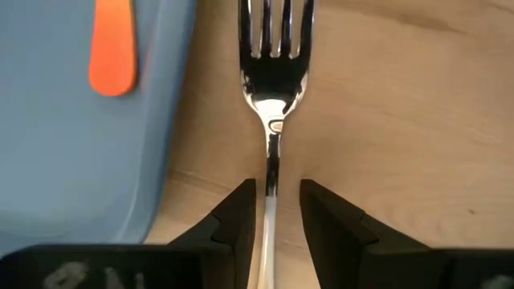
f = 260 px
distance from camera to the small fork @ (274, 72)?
0.093 metres
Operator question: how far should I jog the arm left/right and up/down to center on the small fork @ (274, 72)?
0.005 metres to the left; 0.047 metres up
